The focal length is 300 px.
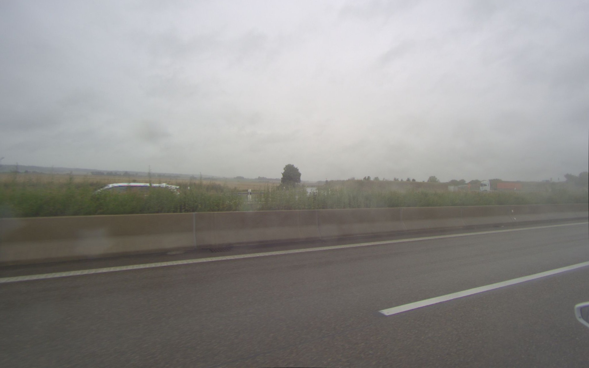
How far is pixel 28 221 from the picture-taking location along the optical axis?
5827 millimetres

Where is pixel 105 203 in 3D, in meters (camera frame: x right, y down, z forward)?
(-4.29, 0.37, 6.78)

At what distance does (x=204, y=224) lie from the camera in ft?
24.5

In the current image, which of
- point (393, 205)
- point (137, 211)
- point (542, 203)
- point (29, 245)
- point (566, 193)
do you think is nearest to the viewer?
point (29, 245)

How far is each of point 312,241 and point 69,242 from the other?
5672 millimetres

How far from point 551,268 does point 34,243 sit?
9.86 metres

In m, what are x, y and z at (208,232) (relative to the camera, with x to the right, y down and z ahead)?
(-2.19, 1.09, 7.47)

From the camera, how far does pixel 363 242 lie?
814 cm

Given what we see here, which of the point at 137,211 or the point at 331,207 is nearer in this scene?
the point at 137,211

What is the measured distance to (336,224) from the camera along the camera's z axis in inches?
367

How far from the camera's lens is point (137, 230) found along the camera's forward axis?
676cm

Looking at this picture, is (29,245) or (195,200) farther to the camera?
(195,200)

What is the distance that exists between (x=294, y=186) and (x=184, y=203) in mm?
3457

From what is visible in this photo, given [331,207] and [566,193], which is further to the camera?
[566,193]

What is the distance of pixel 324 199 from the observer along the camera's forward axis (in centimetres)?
996

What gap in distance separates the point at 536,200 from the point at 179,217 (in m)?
18.0

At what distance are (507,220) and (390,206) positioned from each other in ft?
23.8

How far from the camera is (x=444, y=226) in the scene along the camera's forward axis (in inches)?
456

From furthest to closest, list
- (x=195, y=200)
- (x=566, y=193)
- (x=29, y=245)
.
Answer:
(x=566, y=193)
(x=195, y=200)
(x=29, y=245)

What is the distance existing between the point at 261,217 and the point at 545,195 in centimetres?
1704

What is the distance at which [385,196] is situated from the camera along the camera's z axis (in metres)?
11.2

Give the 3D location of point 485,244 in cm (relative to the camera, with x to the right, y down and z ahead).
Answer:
(496, 147, 794)

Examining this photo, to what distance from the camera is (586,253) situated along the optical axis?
22.8 feet
